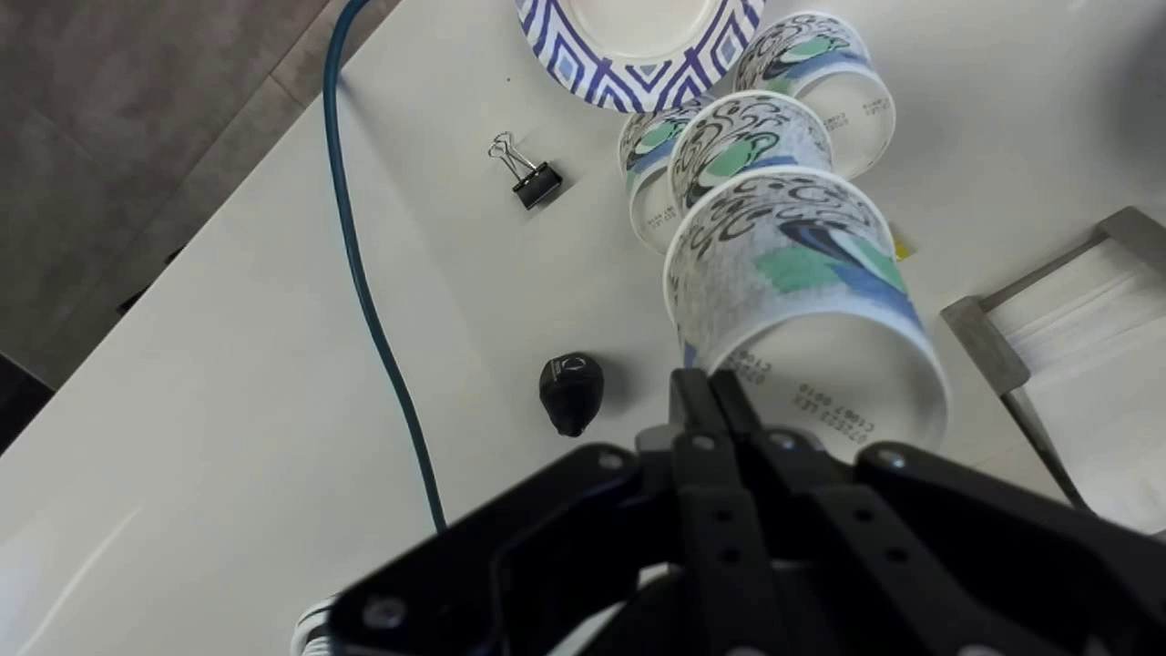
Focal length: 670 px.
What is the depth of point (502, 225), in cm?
52.5
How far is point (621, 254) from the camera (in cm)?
52.8
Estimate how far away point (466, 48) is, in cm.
45.6
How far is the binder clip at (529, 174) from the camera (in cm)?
48.1
